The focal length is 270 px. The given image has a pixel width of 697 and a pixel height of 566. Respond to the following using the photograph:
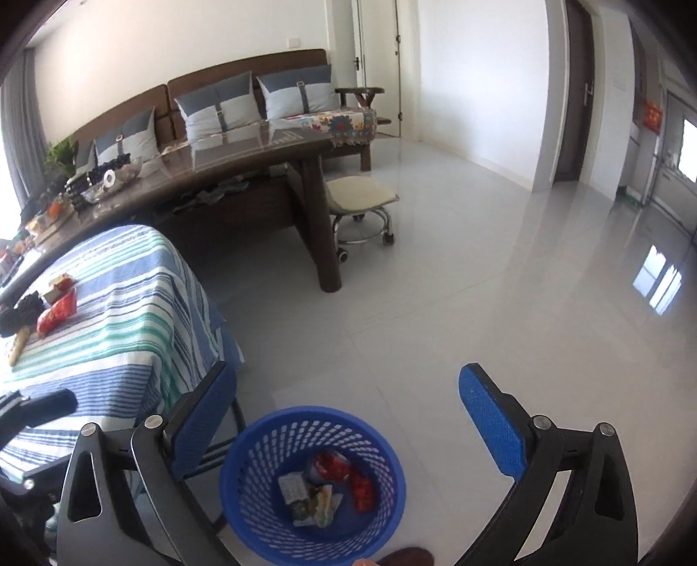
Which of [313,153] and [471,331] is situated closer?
[313,153]

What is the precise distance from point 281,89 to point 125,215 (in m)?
1.636

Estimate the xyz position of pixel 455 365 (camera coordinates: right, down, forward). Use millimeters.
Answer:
(297, 209, 664)

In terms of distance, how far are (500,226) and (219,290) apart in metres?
1.308

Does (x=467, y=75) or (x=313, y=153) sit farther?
(x=467, y=75)

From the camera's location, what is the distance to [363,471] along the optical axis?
44.0 cm

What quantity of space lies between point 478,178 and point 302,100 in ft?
4.520

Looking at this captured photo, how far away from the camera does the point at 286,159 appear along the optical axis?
566 mm

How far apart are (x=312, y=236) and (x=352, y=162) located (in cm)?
135.7

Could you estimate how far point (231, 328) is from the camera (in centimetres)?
78.3

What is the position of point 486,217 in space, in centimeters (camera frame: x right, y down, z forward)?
(73.1, -36.9, 123.4)

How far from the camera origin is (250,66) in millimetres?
1410

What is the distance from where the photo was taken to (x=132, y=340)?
0.204 m

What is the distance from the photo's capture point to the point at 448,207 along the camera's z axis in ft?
4.278

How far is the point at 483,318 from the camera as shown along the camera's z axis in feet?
2.539

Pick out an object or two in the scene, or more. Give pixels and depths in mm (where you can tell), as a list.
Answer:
- red snack packet (57,311)
- blue mesh basket (244,501)
- striped tablecloth (131,305): 243 mm
- dark wooden desk (244,161): 529 mm
- crushed red can (333,465): 440 mm
- wheeled stool (362,200): 900 mm

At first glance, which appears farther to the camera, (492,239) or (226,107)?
(226,107)

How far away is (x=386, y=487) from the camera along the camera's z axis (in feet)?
1.091
